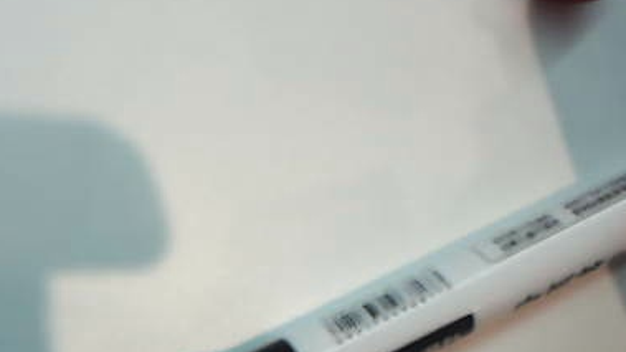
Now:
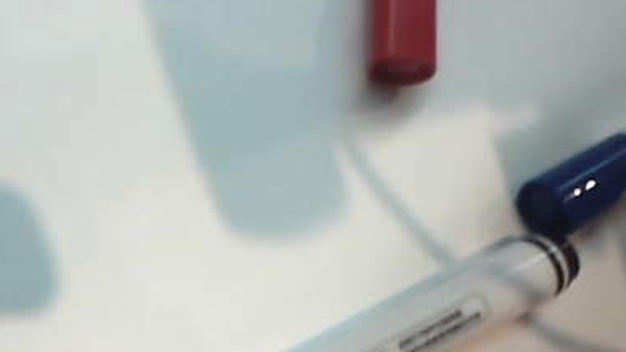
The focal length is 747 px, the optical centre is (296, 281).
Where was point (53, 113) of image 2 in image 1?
[198, 13]
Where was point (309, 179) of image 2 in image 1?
[465, 94]
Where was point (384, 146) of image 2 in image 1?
[548, 59]
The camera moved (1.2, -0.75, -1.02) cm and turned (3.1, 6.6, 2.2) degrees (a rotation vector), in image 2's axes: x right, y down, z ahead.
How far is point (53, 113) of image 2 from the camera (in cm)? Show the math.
In image 1: (198, 13)
Lens distortion: small
Without the rotation = (198, 13) rotated by (-3.1, -6.6, -2.2) degrees = (102, 58)
Shift in y = 58 - 113 = -55 px
Pixels from centre = 58 - 281 = -223 px
Depth = (focal length * move down - pixels from centre * move ahead) / shift = (747 * (-0.75) - (-223) * (-1.02)) / (-55) = (-560.25 - 227.46) / (-55) = -787.71 / (-55) = 14.3 cm
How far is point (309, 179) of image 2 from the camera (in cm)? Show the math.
In image 1: (465, 94)
Lens distortion: small
Without the rotation = (465, 94) rotated by (-3.1, -6.6, -2.2) degrees = (369, 135)
Shift in x = 369 - 309 = 60 px
Pixels from centre = 369 - 296 = 73 px
Depth = (focal length * move right - pixels from centre * move ahead) / shift = (747 * 1.2 - 73 * (-1.02)) / 60 = (896.4 - (-74.46)) / 60 = 970.86 / 60 = 16.2 cm
